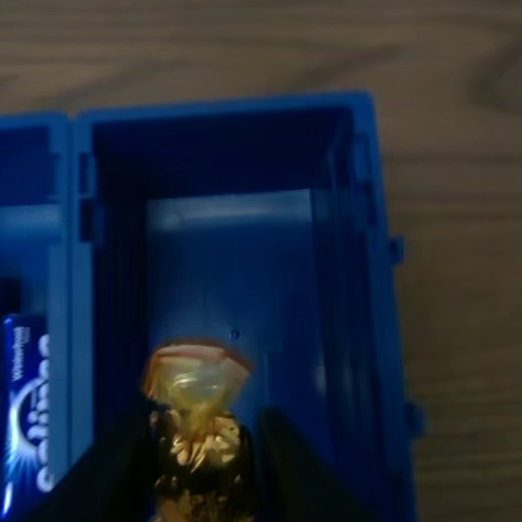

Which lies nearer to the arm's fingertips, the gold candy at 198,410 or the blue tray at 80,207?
the gold candy
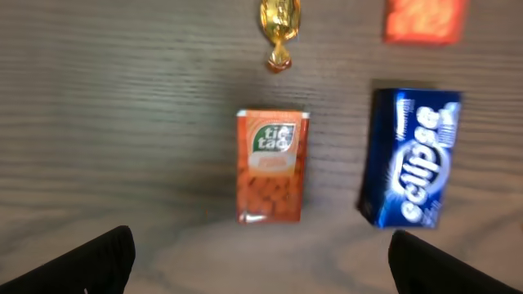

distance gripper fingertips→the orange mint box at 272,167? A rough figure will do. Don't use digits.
five centimetres
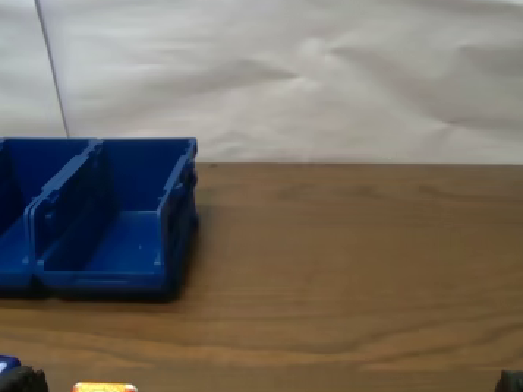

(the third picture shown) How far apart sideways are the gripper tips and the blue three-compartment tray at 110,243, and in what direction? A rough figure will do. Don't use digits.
sixteen centimetres to the left
